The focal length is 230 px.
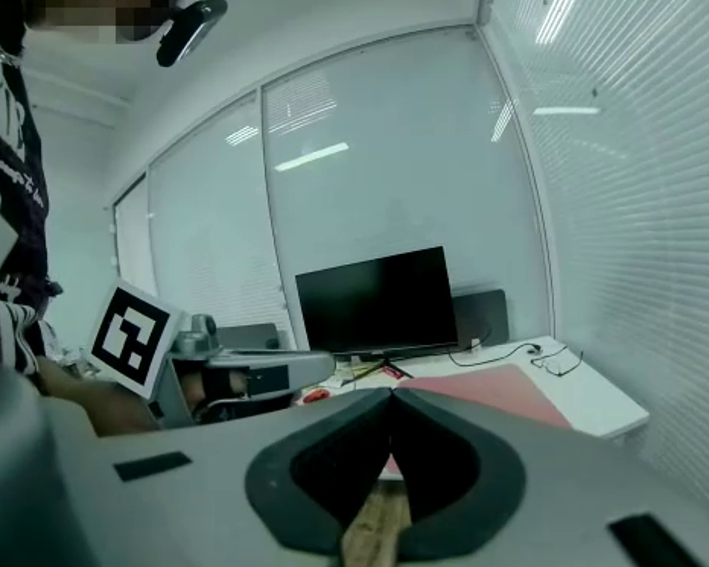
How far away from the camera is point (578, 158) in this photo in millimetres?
446

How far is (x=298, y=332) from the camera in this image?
3.926 feet

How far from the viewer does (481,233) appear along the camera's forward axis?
2.806ft

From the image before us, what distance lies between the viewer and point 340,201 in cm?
104.2

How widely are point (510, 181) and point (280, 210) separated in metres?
1.10

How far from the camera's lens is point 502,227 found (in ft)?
2.69

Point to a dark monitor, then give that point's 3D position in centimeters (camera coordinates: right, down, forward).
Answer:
[376,303], at (8.2, 7.5, 86.0)

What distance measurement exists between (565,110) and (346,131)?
91.0cm

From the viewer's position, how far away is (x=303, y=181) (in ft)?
3.59

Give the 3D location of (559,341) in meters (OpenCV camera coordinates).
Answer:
(0.833, 0.247, 0.714)

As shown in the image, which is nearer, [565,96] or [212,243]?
[565,96]

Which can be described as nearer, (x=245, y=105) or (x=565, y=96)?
(x=565, y=96)

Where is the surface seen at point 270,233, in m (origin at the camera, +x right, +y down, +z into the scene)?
(-0.445, -0.260, 1.179)

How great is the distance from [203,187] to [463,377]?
1.78 metres

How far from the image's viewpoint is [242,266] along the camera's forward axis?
1.27 meters

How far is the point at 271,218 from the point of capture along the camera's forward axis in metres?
1.17

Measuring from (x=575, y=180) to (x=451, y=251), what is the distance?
541 mm

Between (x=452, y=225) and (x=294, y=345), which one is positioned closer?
(x=452, y=225)
